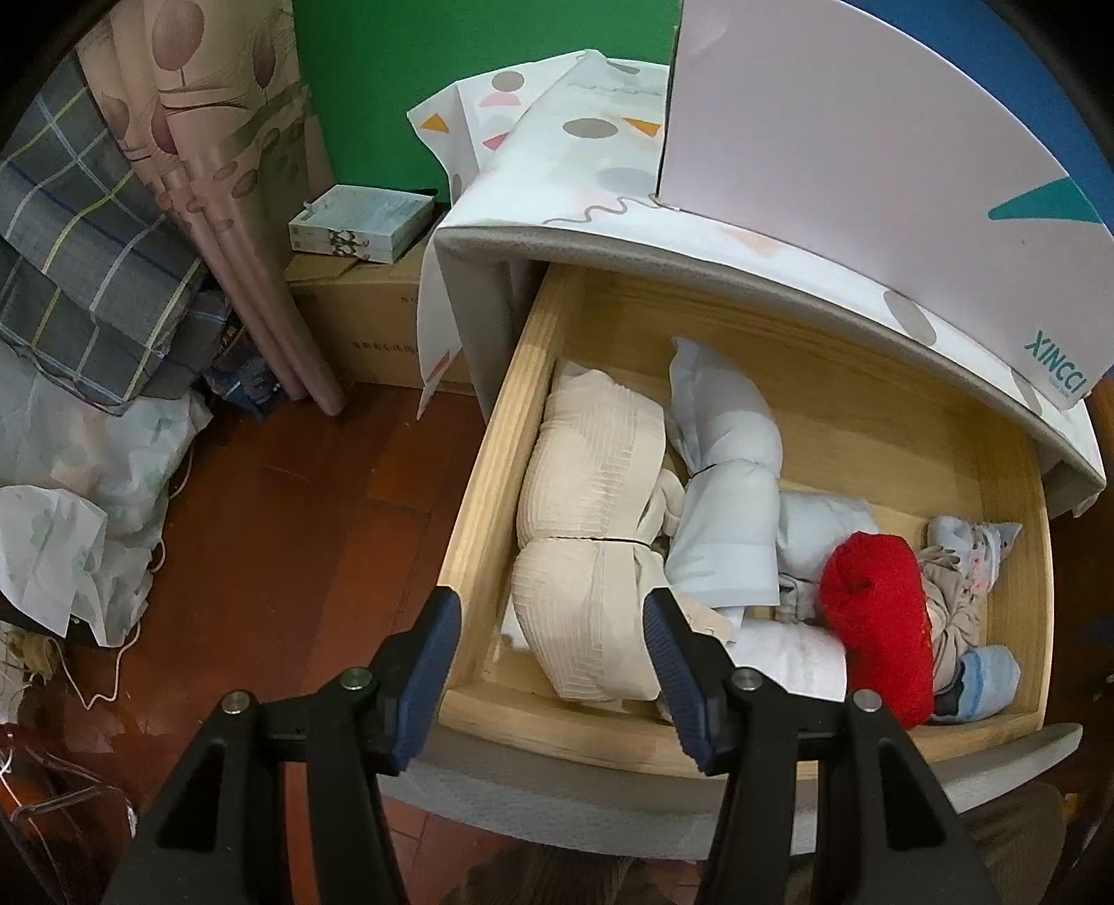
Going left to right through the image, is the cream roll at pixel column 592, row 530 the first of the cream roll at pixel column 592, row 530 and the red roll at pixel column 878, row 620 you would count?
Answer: yes
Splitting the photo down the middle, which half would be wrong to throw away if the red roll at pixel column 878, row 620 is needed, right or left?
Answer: right
